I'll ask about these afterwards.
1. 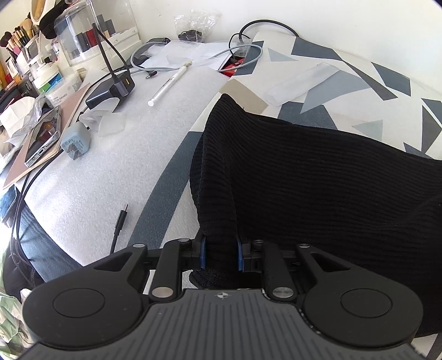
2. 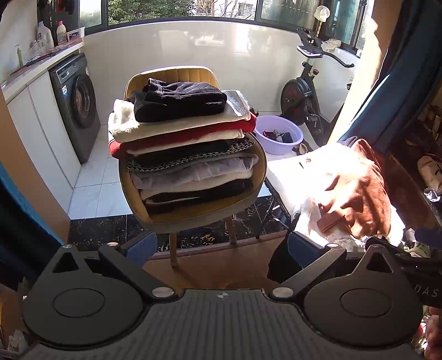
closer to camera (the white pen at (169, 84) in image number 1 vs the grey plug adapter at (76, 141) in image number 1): the grey plug adapter
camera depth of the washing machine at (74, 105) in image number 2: 86 cm
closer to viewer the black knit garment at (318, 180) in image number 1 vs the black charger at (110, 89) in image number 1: the black knit garment
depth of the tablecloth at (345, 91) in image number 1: 25 cm
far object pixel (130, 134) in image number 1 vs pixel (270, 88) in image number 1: pixel (270, 88) in image number 1
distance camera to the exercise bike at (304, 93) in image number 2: 121 cm
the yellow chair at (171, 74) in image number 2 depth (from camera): 59 cm
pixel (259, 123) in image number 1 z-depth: 19 cm
